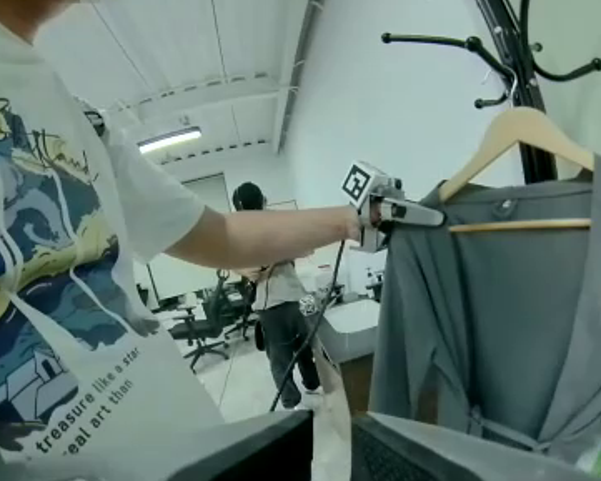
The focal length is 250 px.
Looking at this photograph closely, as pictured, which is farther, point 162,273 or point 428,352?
point 162,273

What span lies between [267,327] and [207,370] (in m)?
1.437

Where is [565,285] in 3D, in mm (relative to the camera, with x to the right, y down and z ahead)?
(313, 41, 201)

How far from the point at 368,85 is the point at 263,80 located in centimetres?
167.9

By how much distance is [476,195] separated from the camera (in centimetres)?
30.8

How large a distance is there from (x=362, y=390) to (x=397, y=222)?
0.584 meters

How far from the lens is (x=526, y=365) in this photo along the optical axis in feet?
0.740

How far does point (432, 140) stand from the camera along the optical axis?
2.428 feet

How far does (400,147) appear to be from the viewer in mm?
923

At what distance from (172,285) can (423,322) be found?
4.434 metres

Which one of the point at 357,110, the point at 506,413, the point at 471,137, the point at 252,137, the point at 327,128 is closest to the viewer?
the point at 506,413

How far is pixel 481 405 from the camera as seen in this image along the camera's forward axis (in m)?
0.282

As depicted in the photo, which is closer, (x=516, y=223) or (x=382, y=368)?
(x=516, y=223)

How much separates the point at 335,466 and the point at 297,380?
70.1 centimetres

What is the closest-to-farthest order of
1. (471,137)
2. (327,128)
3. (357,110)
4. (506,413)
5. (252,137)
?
(506,413) → (471,137) → (357,110) → (327,128) → (252,137)

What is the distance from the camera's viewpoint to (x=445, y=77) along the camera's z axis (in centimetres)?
62.2

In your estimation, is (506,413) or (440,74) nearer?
(506,413)

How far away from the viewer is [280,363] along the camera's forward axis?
4.466ft

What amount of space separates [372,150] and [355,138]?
198mm

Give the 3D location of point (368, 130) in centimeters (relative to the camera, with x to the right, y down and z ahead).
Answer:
(31.3, -53.3, 115.1)

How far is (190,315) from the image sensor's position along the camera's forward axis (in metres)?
2.546

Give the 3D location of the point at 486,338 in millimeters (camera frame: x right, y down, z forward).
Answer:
(271, 137, 287)

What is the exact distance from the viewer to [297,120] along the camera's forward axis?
2.634 meters
